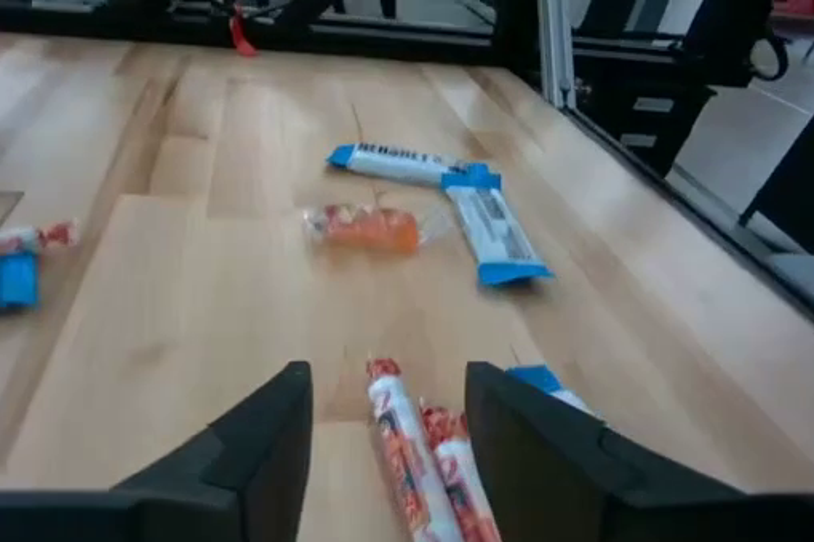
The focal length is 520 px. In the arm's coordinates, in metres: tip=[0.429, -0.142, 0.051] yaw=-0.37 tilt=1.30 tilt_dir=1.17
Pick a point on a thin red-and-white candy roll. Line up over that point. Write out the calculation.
Thin red-and-white candy roll: pixel (405, 422)
Going straight down, the gripper lands at: (356, 519)
Offset right in the picture ≈ 0.014 m
Offset up in the picture ≈ 0.026 m
Picture right, in the arm's axes = (cos(yaw), sin(yaw)) = (cos(-0.37), sin(-0.37)) = (0.932, -0.362)
Picture up, in the arm's axes = (-sin(yaw), cos(yaw)) = (0.362, 0.932)
Move = offset right × picture right + offset up × picture up = 0.014 × (0.932, -0.362) + 0.026 × (0.362, 0.932) = (0.022, 0.019) m
Goal = tip + move = (0.429, -0.142) + (0.022, 0.019) = (0.451, -0.123) m
Distance to move = √(0.022² + 0.019²) = 0.029 m
Lined up to begin with (within 0.02 m)? 0.029 ≥ 0.02, so no
